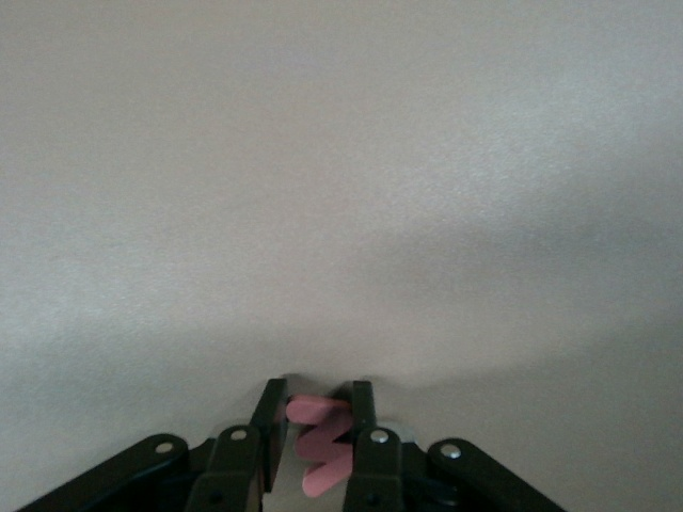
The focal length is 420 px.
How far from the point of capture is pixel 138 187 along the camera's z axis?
0.164m

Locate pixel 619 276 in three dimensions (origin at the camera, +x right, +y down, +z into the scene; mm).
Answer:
(110, 7, 164)

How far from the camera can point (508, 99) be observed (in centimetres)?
16.6

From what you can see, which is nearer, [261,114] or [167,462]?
[167,462]

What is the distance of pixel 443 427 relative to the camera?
16.1cm

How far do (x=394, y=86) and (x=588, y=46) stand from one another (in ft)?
0.266

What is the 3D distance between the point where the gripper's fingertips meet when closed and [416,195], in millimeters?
96

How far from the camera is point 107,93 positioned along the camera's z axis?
0.541 ft

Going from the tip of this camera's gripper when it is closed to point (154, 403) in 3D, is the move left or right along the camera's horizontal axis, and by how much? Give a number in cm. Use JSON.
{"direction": "left", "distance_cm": 6.4}

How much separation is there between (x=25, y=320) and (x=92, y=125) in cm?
8.2

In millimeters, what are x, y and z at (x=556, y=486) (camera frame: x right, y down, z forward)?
(83, 89, 161)

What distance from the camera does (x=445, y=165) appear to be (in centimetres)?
16.5

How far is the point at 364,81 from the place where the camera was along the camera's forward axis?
0.166 meters

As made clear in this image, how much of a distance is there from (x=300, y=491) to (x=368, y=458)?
7.0 cm

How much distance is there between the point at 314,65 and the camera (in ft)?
0.544

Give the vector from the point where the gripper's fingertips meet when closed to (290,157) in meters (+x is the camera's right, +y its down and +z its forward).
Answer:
(-0.011, -0.103, 0.000)

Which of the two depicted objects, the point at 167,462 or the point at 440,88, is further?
the point at 440,88

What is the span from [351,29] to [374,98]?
0.030m

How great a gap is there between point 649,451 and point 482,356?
0.076 m

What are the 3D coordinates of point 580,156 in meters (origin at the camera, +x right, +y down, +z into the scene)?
(0.095, -0.042, 0.165)

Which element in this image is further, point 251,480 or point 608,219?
point 608,219

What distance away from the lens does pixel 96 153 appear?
0.164 m

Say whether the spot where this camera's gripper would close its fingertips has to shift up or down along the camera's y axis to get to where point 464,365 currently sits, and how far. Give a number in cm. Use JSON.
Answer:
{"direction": "up", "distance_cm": 2.1}

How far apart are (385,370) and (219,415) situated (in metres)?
0.067

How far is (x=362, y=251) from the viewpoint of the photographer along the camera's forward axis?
0.163m
